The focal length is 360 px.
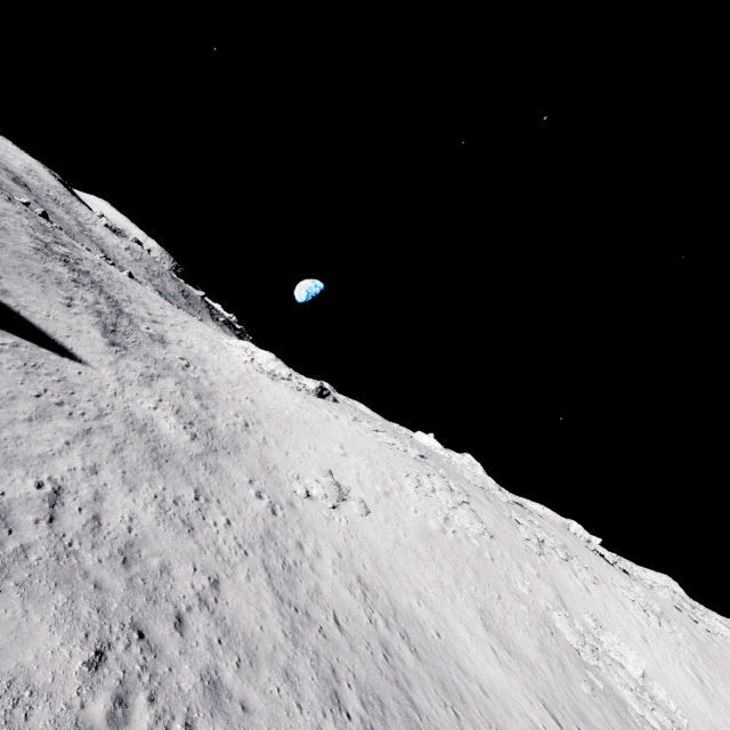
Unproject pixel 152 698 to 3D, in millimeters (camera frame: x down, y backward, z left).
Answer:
(6163, -6742, 3929)

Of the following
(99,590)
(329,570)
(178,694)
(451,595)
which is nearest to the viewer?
(178,694)

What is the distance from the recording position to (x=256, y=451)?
21.9 metres

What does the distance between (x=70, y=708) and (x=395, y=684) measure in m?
9.17

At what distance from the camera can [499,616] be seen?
2002 cm

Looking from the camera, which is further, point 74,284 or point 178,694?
point 74,284

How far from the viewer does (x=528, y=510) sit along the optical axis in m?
41.4

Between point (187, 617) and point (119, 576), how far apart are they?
192 cm

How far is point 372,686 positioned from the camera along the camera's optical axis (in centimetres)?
1077

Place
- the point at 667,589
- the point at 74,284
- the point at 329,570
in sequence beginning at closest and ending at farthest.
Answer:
the point at 329,570, the point at 74,284, the point at 667,589

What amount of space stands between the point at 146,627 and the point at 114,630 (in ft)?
2.28

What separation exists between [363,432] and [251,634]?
26.9 metres

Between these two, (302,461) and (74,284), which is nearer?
(302,461)

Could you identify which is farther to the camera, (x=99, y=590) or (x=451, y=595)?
(x=451, y=595)

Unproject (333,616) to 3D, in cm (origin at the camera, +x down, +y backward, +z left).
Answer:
(877, -1273, 109)

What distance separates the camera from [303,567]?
47.6ft

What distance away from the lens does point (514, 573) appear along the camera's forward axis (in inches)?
995

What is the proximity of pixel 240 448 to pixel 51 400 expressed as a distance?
30.5 feet

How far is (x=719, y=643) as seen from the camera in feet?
116

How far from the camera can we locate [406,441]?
42406mm

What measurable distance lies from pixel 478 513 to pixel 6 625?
100 feet

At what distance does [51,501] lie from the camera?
31.4 feet

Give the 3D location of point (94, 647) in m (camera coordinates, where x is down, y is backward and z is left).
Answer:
(5.35, -6.91, 5.13)
